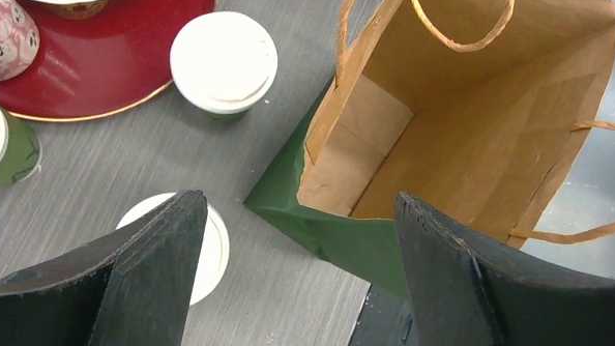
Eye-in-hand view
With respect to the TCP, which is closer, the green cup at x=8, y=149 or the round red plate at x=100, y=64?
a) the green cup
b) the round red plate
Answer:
a)
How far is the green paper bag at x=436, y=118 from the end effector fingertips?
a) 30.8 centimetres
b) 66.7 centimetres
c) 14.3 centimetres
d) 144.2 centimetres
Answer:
a)
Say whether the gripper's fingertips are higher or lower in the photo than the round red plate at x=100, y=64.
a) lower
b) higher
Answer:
a)
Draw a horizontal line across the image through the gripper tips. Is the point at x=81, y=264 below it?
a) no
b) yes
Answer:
b)
